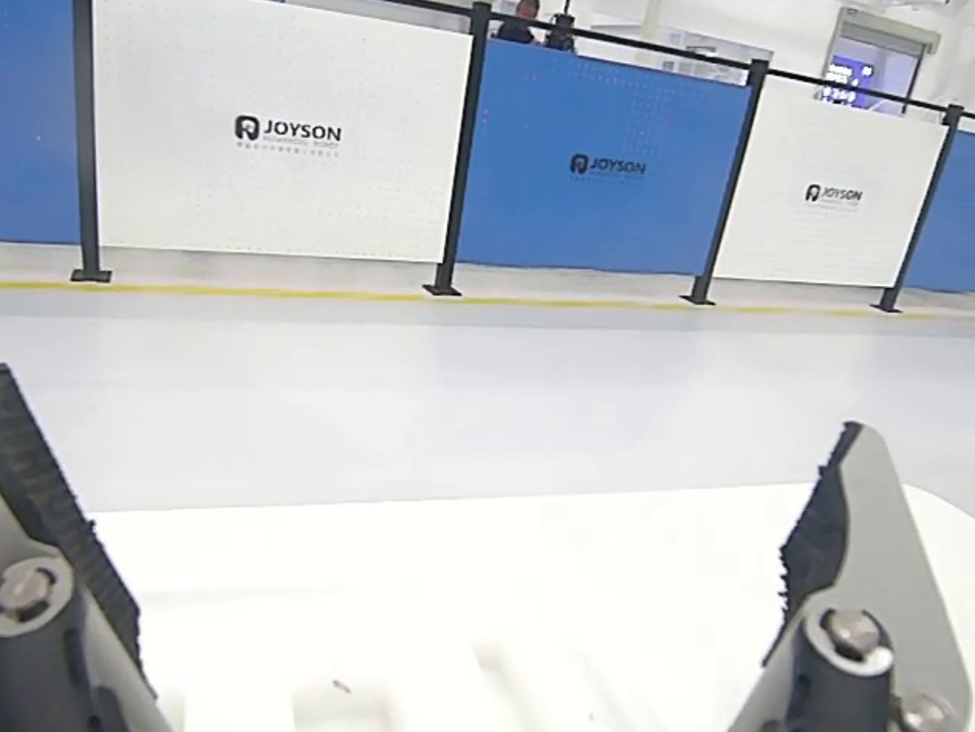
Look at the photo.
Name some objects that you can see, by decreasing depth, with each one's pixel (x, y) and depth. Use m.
white partition panel: [828, 194]; 3.701 m
blue partition panel: [578, 161]; 3.150 m

